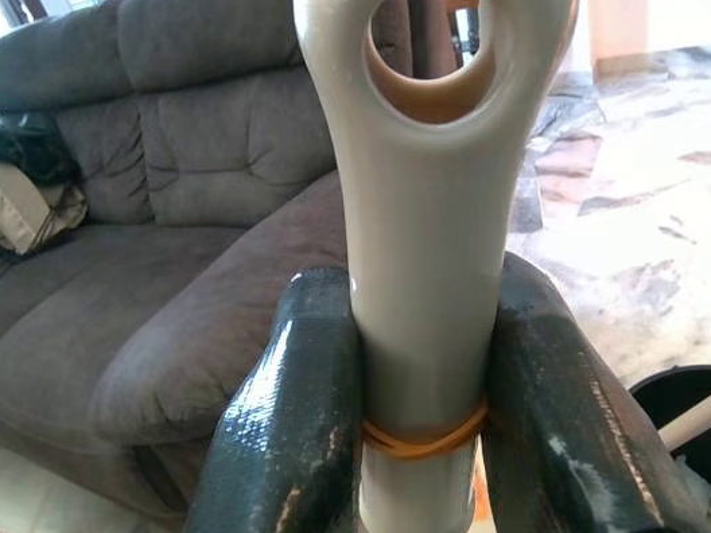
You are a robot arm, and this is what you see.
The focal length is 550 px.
In camera coordinates, the broom handle near (434,203) has a depth of 6 centimeters.
The distance from the camera to the point at (98,451) comes out to 83 centimeters.
Comparing the point at (117,349) and the point at (247,388), the more distant object is the point at (117,349).
